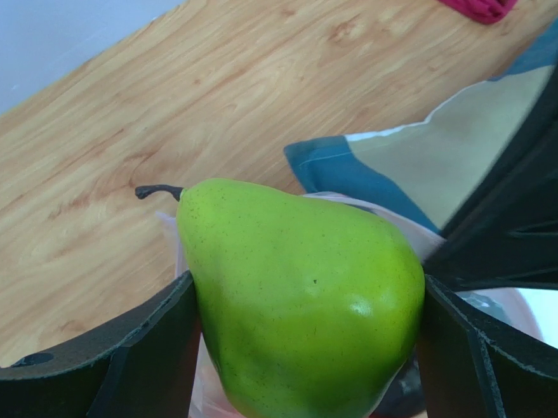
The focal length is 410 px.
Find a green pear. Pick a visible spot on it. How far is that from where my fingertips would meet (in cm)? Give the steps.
Where the fingertips would meet: pixel (311, 284), depth: about 14.9 cm
Green pear: pixel (303, 305), depth: about 10.8 cm
Forward = object depth - fingertip depth = 10.8 - 14.9 = -4.1 cm
Right of the fingertips: about -0.2 cm
Down from the fingertips: about 0.0 cm
Distance = sqrt(forward^2 + right^2 + down^2) = sqrt((-4.1)^2 + (-0.2)^2 + 0.0^2) = 4.1 cm
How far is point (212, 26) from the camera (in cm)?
50.2
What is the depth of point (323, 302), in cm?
10.8
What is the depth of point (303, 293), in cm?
10.8
